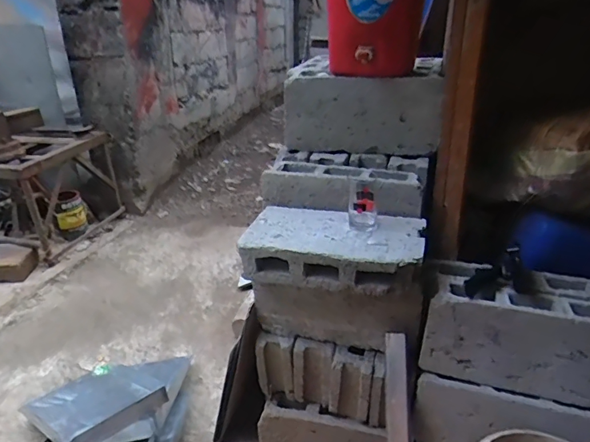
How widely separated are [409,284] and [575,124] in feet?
1.726

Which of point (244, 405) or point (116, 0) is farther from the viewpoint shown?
point (116, 0)

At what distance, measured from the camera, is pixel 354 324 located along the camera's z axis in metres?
1.092

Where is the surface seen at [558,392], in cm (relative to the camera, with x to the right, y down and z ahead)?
(54.5, 35.5, 92.6)

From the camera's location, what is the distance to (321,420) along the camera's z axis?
1143mm

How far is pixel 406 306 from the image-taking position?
3.387 feet

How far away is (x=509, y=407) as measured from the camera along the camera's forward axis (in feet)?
3.109

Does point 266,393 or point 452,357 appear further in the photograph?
point 266,393

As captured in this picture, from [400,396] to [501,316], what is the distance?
299 mm

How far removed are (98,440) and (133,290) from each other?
983 millimetres

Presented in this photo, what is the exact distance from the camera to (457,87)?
0.950m

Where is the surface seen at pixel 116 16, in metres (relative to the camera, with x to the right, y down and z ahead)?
(-0.920, -1.053, 2.310)

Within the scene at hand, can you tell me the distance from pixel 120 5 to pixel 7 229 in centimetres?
136.4

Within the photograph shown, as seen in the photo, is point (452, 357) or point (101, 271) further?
point (101, 271)

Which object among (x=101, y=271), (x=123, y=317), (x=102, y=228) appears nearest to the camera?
(x=123, y=317)

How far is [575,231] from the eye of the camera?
1.056 meters

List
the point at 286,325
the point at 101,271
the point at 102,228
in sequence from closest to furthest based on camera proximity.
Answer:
the point at 286,325 < the point at 101,271 < the point at 102,228

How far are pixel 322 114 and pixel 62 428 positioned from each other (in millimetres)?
1059

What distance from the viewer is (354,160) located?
1188mm

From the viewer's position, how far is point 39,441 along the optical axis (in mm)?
1317

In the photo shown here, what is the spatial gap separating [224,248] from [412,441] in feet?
4.934

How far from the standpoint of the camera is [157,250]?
7.884 feet

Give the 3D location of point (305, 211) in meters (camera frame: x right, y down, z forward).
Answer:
(0.025, -0.025, 1.116)
